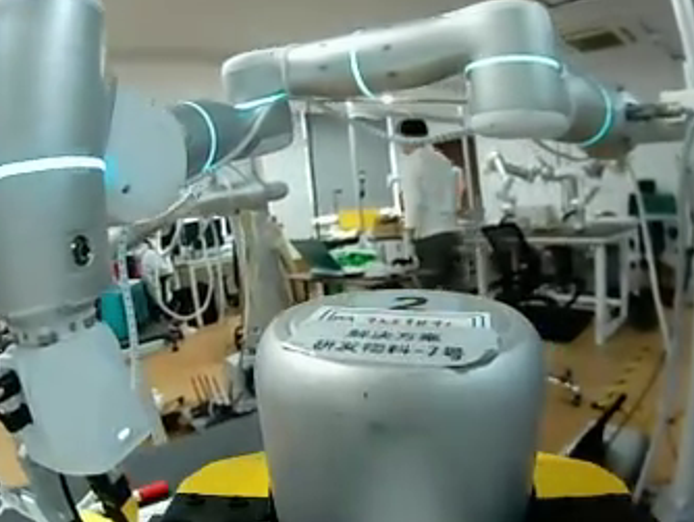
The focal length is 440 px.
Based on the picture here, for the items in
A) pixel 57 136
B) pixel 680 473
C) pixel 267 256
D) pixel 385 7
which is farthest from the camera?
pixel 385 7

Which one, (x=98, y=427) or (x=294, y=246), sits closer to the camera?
(x=98, y=427)

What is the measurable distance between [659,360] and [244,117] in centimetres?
257.1

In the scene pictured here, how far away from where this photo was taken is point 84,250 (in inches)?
8.51

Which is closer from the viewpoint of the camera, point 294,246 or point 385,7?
point 294,246

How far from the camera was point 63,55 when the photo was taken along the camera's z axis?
19.2cm

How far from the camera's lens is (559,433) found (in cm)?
164.3

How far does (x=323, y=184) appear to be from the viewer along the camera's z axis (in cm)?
508.3

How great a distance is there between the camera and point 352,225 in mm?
5140

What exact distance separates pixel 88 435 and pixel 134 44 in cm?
377.3

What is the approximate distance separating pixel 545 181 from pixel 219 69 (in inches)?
127.93

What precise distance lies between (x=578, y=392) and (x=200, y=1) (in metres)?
3.40

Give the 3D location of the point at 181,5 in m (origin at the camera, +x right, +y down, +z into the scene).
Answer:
(-1.235, -1.786, 2.588)

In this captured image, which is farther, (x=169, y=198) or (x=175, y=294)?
(x=175, y=294)

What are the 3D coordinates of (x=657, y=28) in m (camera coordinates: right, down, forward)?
(2.807, -2.245, 2.928)

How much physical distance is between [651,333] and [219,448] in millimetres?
3010

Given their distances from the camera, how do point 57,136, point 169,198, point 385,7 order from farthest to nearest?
point 385,7
point 169,198
point 57,136

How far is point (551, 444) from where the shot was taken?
1586 millimetres

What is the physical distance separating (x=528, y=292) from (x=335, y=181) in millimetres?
3352

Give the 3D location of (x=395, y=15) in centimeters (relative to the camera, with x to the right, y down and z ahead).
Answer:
(33.9, -202.1, 320.8)

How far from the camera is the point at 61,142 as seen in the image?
199mm

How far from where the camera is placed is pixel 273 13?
3.00 metres

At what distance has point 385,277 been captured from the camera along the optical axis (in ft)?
6.89
